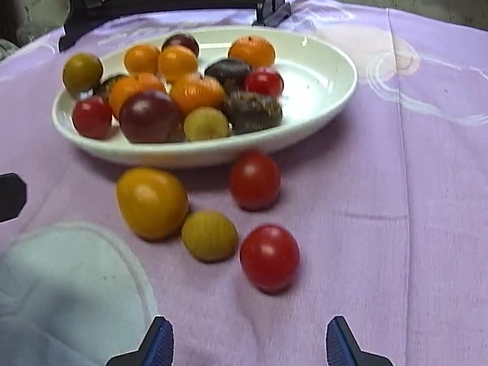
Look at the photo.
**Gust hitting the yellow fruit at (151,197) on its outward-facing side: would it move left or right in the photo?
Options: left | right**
right

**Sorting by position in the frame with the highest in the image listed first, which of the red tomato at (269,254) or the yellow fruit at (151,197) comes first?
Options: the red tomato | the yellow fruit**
the yellow fruit

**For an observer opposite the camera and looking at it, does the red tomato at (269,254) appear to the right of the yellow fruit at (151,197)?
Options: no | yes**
no

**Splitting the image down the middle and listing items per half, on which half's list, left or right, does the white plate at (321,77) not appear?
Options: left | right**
left

